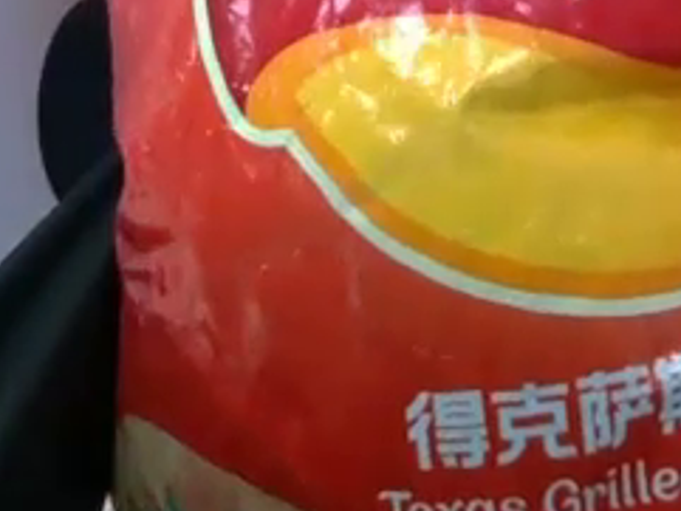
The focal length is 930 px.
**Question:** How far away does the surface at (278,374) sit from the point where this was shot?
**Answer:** 7.8 centimeters

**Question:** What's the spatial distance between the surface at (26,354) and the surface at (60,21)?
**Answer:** 6.3 centimeters

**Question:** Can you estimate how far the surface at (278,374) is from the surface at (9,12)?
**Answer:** 7.4 centimeters

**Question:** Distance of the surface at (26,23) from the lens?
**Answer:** 12.9 centimeters

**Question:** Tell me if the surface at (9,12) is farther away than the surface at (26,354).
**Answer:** Yes

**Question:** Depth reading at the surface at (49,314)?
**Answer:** 9.2 centimeters

